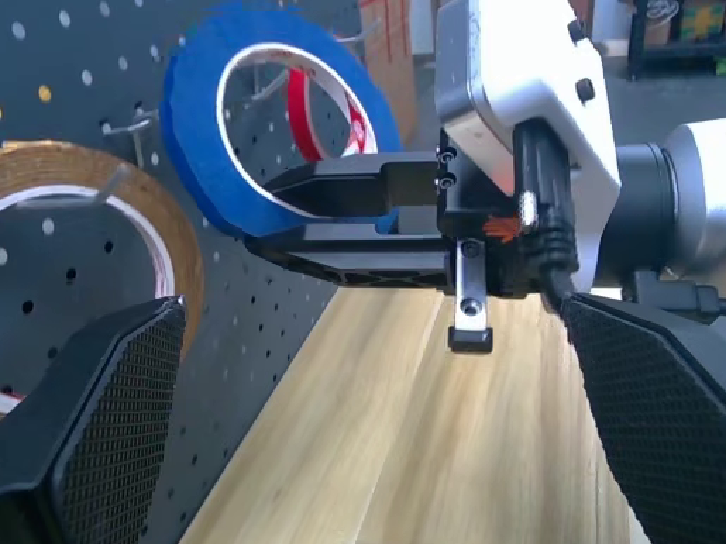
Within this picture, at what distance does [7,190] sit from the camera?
0.533 feet

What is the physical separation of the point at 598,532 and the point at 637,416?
0.25m

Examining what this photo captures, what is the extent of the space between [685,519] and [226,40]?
205 mm

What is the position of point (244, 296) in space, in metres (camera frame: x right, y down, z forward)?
(-0.078, 0.016, 0.362)

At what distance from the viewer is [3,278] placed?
0.604ft

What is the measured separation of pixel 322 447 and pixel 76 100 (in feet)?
0.82

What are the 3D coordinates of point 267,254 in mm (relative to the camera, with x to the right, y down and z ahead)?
(-35, -6, 203)

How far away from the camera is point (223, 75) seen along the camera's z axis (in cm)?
20.7

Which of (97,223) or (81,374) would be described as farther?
(97,223)

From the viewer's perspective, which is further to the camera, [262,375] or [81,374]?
[262,375]

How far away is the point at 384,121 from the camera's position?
25.8 cm

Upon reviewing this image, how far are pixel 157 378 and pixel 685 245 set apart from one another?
174 mm

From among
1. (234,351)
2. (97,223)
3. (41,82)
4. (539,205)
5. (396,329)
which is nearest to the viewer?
(539,205)

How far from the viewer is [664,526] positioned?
0.08m

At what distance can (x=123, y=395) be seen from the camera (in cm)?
7.1

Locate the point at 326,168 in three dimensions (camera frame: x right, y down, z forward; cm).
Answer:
(-1.4, -4.0, 21.6)

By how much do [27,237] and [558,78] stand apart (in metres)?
0.18

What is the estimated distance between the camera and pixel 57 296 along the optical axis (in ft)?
0.68

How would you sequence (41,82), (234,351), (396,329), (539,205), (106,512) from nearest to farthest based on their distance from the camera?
(106,512)
(539,205)
(41,82)
(234,351)
(396,329)

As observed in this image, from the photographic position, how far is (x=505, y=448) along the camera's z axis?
34.1 cm

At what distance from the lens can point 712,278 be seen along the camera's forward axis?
0.19 meters

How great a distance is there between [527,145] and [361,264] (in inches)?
2.94

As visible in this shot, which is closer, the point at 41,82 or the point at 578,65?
the point at 578,65
